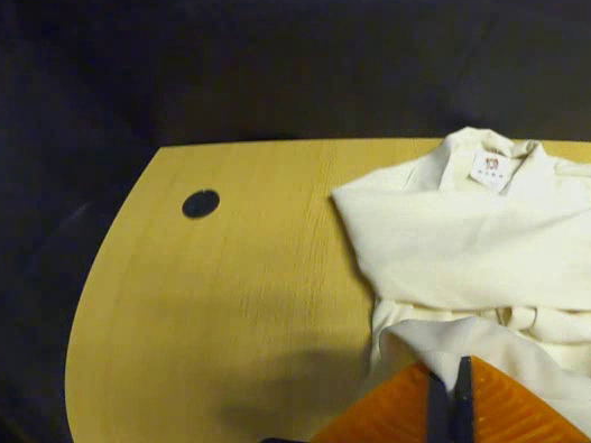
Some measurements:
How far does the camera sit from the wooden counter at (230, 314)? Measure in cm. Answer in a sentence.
Relative to the camera, the wooden counter at (230, 314) sits at a depth of 37.5 centimetres.

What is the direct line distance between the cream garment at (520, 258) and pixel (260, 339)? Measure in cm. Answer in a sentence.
Measured in 3D, the distance from the cream garment at (520, 258) to pixel (260, 339) is 27.1 centimetres.

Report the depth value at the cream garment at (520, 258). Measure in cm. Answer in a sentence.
Measured from the camera, the cream garment at (520, 258) is 27.7 centimetres away.

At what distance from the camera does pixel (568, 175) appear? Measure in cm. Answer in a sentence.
The distance from the camera to pixel (568, 175) is 39.2 centimetres.

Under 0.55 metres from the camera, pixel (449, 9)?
yes

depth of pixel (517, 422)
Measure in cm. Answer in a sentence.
Pixel (517, 422) is at a depth of 7.5 centimetres.

